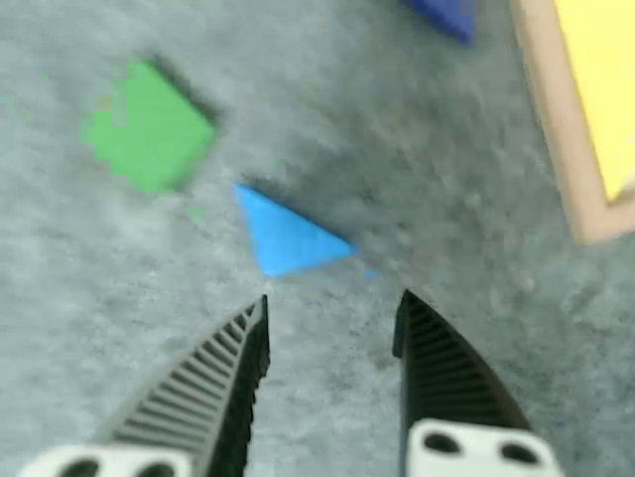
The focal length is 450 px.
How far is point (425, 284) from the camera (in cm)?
16.1
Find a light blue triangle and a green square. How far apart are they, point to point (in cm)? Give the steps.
Light blue triangle: pixel (290, 239), depth ≈ 15.4 cm
Green square: pixel (150, 137), depth ≈ 14.9 cm
Offset across the image ≈ 5.7 cm
Depth offset = 15.4 - 14.9 = 0.5 cm
Straight-line distance = sqrt(offset across the image^2 + depth offset^2) = sqrt(5.7^2 + 0.5^2) = 5.7 cm
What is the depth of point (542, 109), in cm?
14.7
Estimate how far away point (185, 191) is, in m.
0.160
